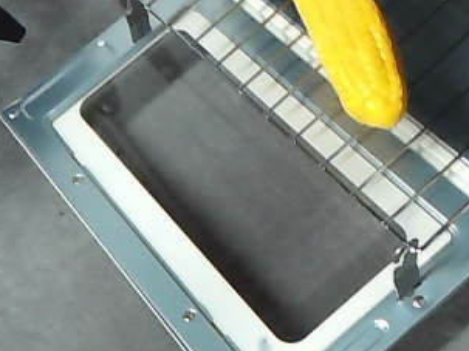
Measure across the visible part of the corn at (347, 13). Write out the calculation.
Actual size ≈ 3.6 cm
Opposite edges: (308, 33), (375, 1)
Apparent size = sqrt((375 - 308)^2 + (33 - 1)^2) = 74 px
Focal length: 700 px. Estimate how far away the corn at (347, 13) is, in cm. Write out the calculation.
Distance from the camera = focal length * actual size / apparent size = 700 * 3.6 / 74 = 34.1 cm
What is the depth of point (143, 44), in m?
0.515
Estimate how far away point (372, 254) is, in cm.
40.9
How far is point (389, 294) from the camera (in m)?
0.390
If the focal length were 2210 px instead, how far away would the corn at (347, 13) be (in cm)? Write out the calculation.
Distance from the camera = focal length * actual size / apparent size = 2210 * 3.6 / 74 = 107.5 cm
